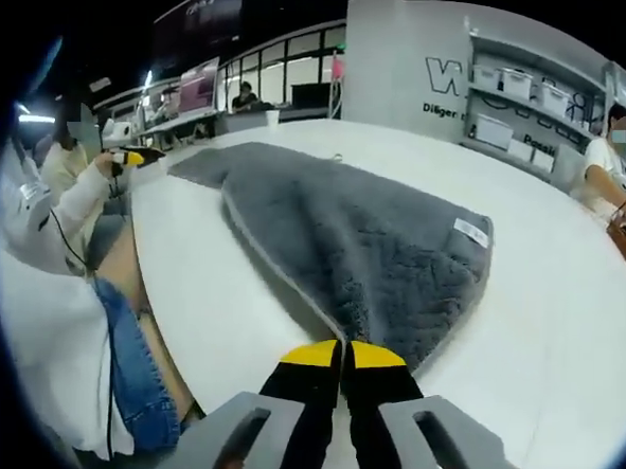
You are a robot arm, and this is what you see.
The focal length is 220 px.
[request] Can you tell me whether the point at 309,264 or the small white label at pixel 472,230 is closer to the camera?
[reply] The point at 309,264 is nearer.
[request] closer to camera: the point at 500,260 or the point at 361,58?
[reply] Pretty sure it's the point at 500,260.
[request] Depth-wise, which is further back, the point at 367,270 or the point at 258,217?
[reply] I'd go with the point at 258,217.
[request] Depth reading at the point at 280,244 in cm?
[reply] About 23 cm.
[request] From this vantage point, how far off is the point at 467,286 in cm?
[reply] It's roughly 15 cm from the lens.
